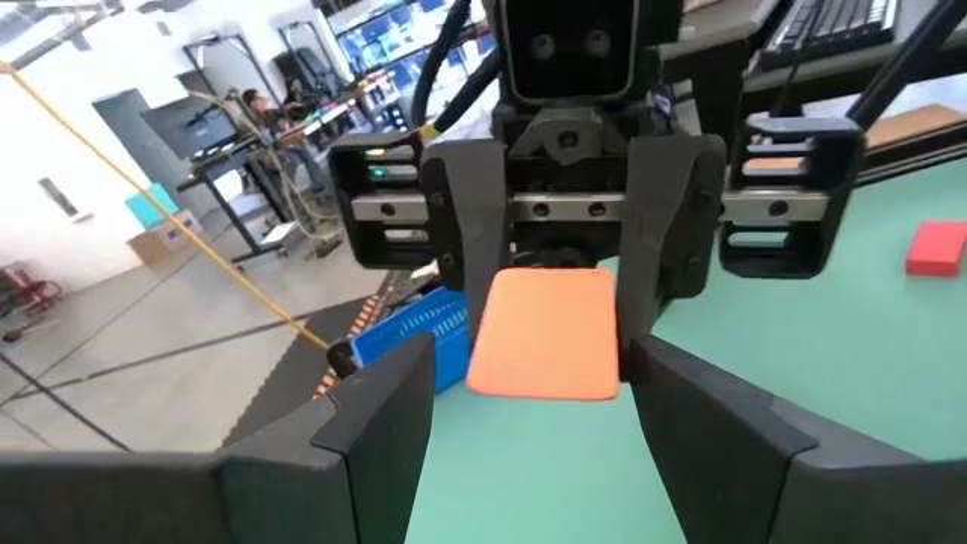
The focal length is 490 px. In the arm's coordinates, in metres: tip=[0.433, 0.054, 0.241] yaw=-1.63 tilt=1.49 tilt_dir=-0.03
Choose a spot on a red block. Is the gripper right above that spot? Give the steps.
Red block: pixel (934, 254)
Where the gripper would land: (536, 372)
Gap right in the picture ≈ 0.288 m
Gap up in the picture ≈ 0.269 m
Picture right, in the arm's axes = (cos(yaw), sin(yaw)) = (cos(-1.63), sin(-1.63)) = (-0.059, -0.998)
Picture up, in the arm's axes = (-sin(yaw), cos(yaw)) = (0.998, -0.059)
Move = gap right · picture right + gap up · picture up = 0.288 · (-0.059, -0.998) + 0.269 · (0.998, -0.059) = (0.251, -0.303) m
New position = tip + move = (0.433, 0.054) + (0.251, -0.303) = (0.684, -0.249) m
Length of the move = √(0.251² + (-0.303)²) = 0.393 m
Lined up (within 0.02 m)? 0.393 ≥ 0.02, so no
